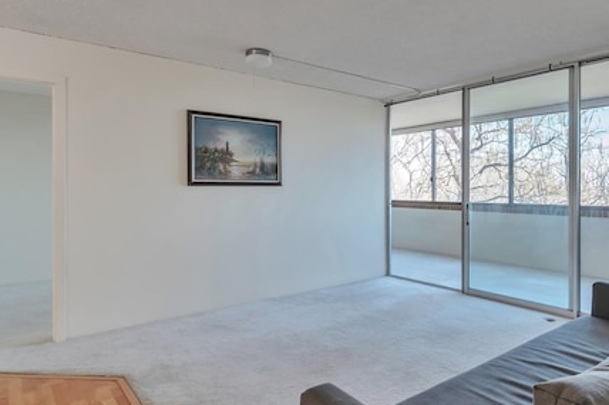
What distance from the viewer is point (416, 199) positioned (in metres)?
7.02

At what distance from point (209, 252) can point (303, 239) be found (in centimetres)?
109

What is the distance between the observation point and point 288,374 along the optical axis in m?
2.66

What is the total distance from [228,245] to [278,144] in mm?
1181

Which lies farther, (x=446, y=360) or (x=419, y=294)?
(x=419, y=294)

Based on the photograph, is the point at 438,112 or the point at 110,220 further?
the point at 438,112

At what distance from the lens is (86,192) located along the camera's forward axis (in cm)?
349

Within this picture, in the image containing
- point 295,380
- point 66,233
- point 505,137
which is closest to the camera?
point 295,380

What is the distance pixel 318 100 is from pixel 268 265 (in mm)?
1964

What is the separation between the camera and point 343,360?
2.82 metres

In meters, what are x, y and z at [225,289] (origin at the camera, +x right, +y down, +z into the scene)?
(-0.76, 0.86, 4.19)

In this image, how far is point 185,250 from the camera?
3.96 meters

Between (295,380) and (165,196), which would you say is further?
(165,196)

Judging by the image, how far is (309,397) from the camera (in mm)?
1247

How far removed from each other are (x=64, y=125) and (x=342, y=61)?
234 cm

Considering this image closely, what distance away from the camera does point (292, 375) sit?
2.63 m

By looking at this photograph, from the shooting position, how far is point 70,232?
3439 millimetres

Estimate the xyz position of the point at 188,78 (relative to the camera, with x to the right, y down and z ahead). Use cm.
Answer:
(-107, -116, 392)

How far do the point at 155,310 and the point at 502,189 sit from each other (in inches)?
140

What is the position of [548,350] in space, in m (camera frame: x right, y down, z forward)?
(1.20, 0.73, 1.90)

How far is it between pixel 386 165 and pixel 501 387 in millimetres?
4008

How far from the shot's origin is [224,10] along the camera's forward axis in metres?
2.71

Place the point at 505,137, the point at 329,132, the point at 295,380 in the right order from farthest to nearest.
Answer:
the point at 329,132 > the point at 505,137 > the point at 295,380
